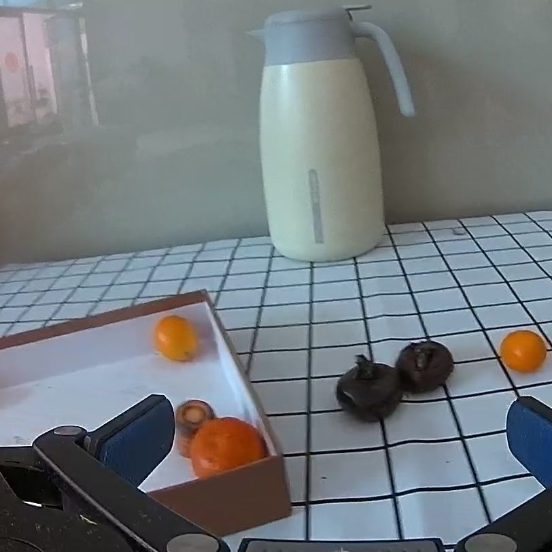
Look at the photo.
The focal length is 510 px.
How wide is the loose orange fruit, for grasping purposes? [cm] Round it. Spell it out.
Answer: Three centimetres.
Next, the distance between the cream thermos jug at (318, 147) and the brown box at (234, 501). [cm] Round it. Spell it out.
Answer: Thirty-six centimetres.
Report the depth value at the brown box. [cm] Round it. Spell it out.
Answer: Twenty-three centimetres.
